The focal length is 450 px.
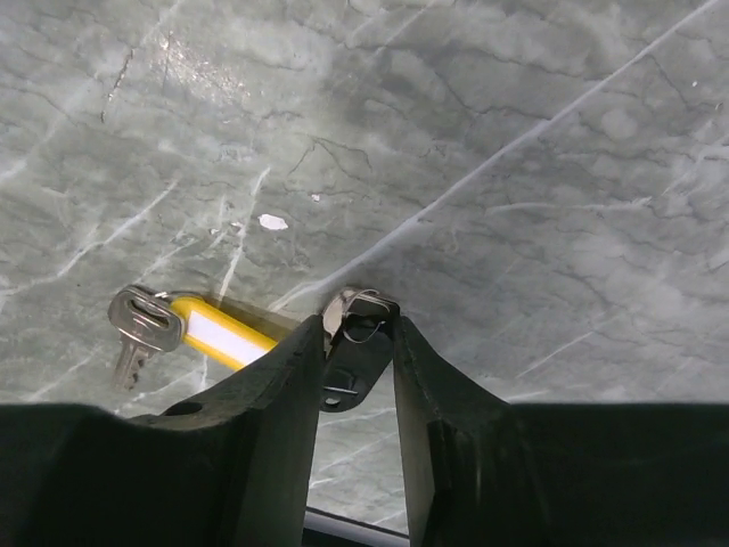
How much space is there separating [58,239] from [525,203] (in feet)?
0.461

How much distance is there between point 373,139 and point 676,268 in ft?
0.345

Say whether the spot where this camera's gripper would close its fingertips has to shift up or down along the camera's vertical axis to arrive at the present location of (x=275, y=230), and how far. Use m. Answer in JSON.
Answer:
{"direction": "up", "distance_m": 0.031}

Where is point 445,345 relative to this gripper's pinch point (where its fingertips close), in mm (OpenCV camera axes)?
(31, 8, 10)

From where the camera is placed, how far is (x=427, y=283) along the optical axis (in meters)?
0.144

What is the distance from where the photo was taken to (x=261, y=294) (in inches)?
5.77

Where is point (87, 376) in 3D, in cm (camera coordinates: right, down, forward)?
(-10.8, 4.0, 16.7)

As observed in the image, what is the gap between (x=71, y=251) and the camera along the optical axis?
13.7 cm

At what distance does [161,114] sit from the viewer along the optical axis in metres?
0.115

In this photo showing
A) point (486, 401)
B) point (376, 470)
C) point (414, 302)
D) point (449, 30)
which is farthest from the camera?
point (376, 470)

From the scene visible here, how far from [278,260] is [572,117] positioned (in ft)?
0.303

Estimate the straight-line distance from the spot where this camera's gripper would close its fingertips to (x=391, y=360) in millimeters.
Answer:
23

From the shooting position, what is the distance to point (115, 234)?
134mm

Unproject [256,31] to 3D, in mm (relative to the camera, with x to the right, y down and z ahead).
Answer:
(-27, -57, 105)

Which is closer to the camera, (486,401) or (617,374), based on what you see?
(486,401)

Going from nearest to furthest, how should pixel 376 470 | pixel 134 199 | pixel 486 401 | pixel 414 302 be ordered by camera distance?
pixel 486 401 → pixel 134 199 → pixel 414 302 → pixel 376 470

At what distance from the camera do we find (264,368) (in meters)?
0.098

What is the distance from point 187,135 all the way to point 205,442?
9.3cm

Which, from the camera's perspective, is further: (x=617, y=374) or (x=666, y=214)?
(x=617, y=374)

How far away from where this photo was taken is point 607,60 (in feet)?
0.357

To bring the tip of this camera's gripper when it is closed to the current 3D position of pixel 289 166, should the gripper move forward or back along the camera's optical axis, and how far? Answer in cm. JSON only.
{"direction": "back", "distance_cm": 2.6}

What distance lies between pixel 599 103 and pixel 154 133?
0.117 meters

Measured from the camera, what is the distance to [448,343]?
0.159 m

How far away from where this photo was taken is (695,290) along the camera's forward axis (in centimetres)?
14.6

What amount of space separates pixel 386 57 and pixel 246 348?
0.098m

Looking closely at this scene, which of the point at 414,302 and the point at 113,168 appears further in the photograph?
the point at 414,302

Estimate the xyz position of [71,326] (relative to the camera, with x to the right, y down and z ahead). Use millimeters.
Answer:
(-105, 19, 154)
